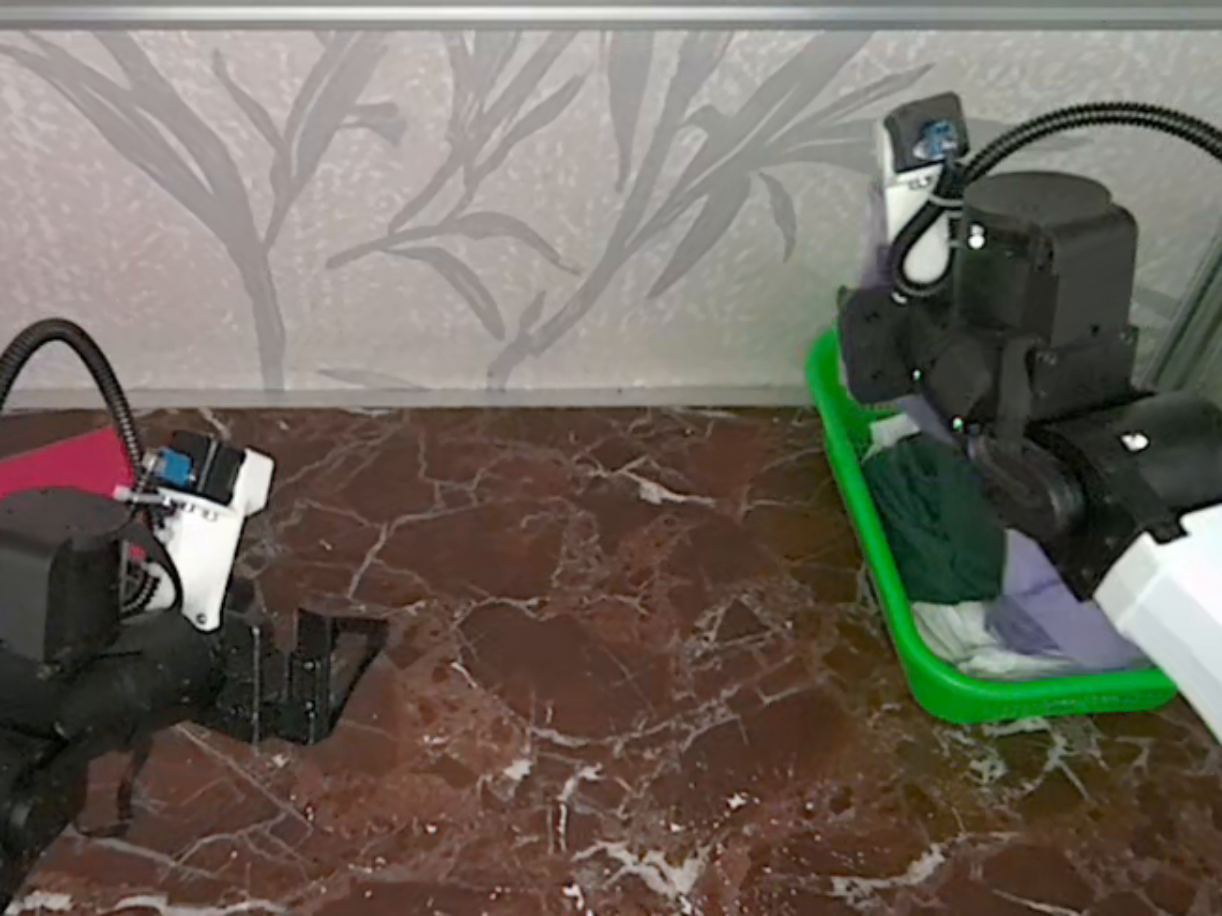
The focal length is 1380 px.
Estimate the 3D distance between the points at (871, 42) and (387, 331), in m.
0.461
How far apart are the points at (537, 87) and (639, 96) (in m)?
0.078
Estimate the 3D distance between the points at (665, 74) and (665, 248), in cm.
16.9
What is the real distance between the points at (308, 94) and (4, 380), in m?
0.559
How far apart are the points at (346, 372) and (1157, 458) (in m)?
0.818
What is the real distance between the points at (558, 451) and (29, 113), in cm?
51.3
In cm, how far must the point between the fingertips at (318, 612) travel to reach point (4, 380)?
24.8
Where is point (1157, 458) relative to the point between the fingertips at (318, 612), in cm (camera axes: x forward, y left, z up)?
-22.7, -34.9, 7.5
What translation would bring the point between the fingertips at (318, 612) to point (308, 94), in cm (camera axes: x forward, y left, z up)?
29.2, 3.4, 37.8
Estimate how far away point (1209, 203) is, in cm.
113.4
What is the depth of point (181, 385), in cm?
127.5
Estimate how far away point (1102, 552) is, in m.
0.540
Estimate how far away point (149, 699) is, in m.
0.640
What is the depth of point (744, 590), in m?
1.119
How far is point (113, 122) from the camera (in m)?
1.069
